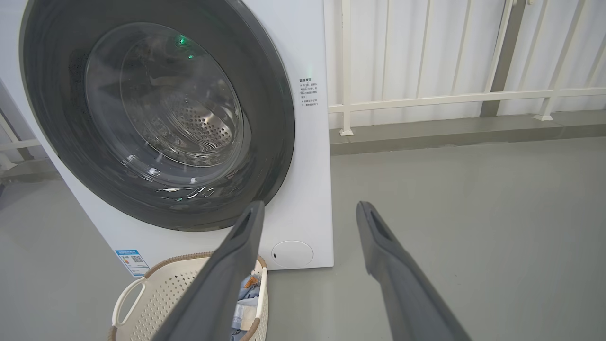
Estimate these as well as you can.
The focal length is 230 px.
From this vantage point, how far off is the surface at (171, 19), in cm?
33.1 centimetres
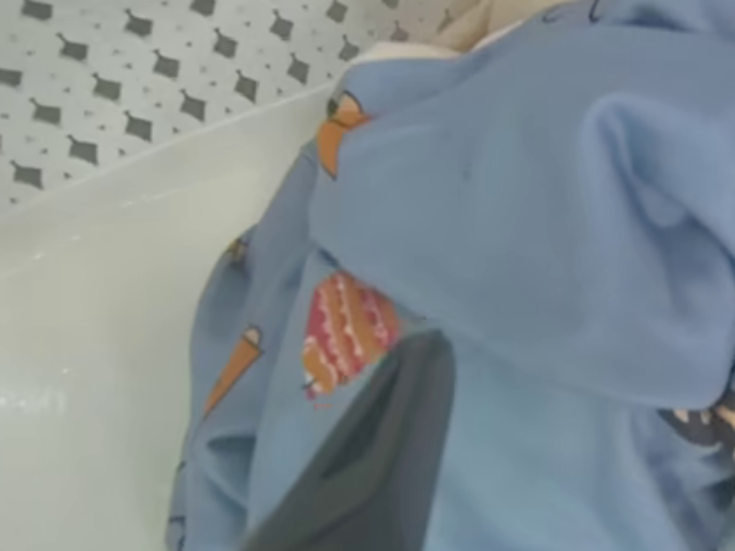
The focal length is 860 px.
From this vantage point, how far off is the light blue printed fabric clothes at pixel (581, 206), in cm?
12.1 centimetres
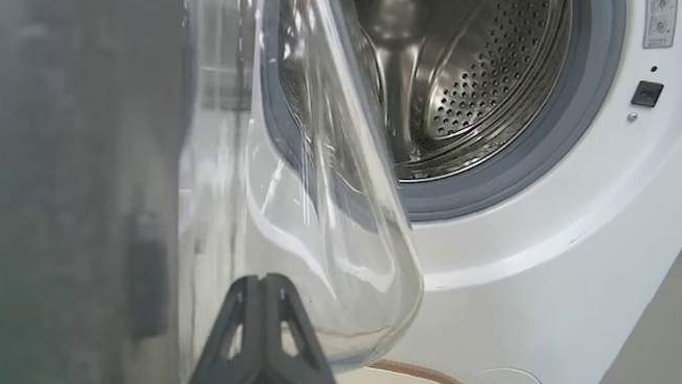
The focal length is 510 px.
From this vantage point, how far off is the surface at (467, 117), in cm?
54.3 centimetres
